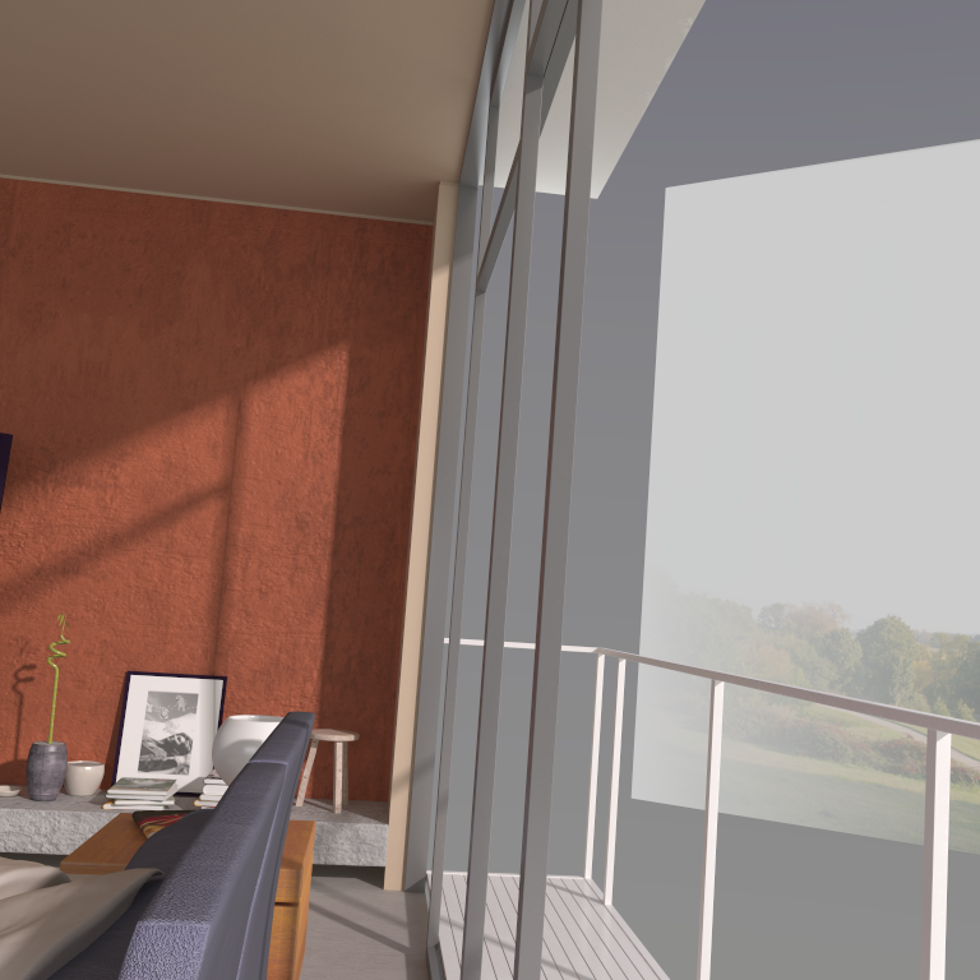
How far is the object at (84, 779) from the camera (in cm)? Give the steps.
Endpoints: (64, 779), (102, 779)
True size ≈ 17.2 cm
Size in pixels = 102 - 64 = 38 px
Focal length ≈ 1130 px
Distance from the camera = focal length · true size / size in pixels = 1130 · 17.2 / 38 = 511.5 cm
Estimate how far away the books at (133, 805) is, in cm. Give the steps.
Endpoints: (102, 805), (171, 807)
True size ≈ 30.4 cm
Size in pixels = √((171 - 102)² + (807 - 805)²) = 69 px
Distance from the camera = focal length · true size / size in pixels = 1130 · 30.4 / 69 = 497.9 cm
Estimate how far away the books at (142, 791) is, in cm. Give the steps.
Endpoints: (108, 789), (177, 790)
True size ≈ 30.3 cm
Size in pixels = √((177 - 108)² + (790 - 789)²) = 69 px
Distance from the camera = focal length · true size / size in pixels = 1130 · 30.3 / 69 = 496.2 cm
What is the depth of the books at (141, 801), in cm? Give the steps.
Endpoints: (108, 800), (174, 803)
True size ≈ 29.2 cm
Size in pixels = √((174 - 108)² + (803 - 800)²) = 66 px
Distance from the camera = focal length · true size / size in pixels = 1130 · 29.2 / 66 = 499.9 cm
